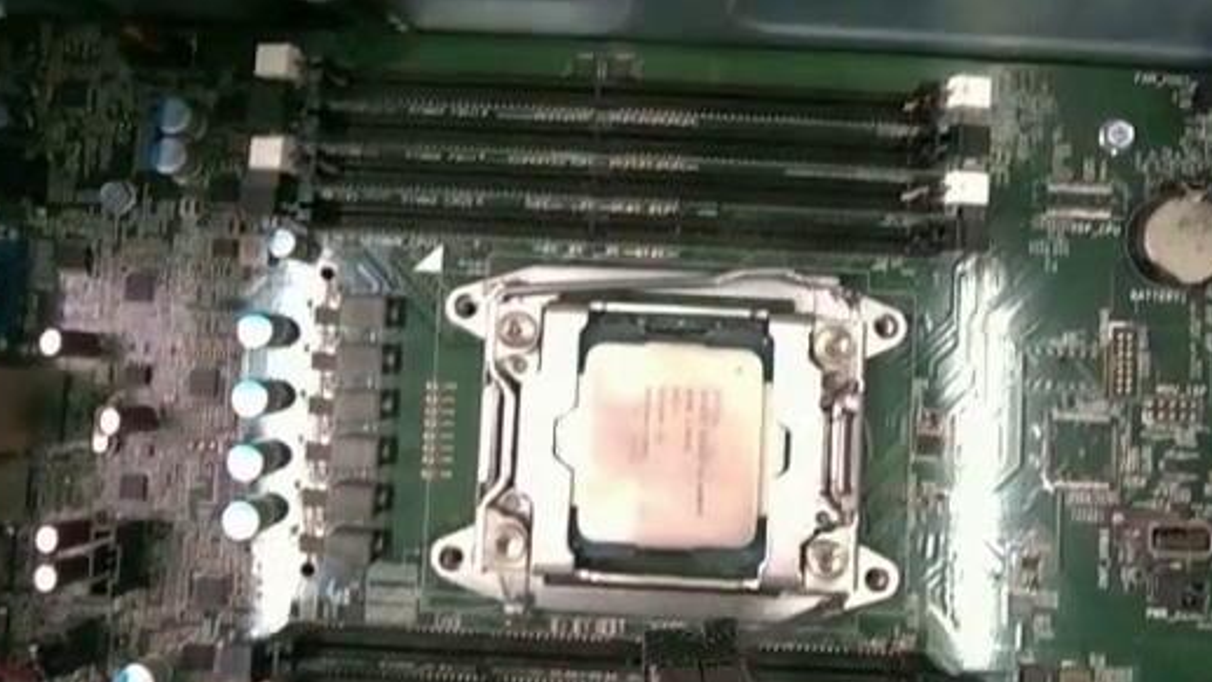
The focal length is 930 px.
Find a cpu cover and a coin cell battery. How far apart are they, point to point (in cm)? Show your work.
Cpu cover: pixel (666, 298), depth ≈ 20.7 cm
Coin cell battery: pixel (1178, 230), depth ≈ 20.5 cm
Gap across the image ≈ 11.5 cm
Depth gap = 20.7 - 20.5 = 0.2 cm
Total distance = sqrt(gap across the image^2 + depth gap^2) = sqrt(11.5^2 + 0.2^2) = 11.5 cm
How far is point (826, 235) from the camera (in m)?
0.208
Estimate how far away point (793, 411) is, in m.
0.201
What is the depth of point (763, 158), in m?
0.210
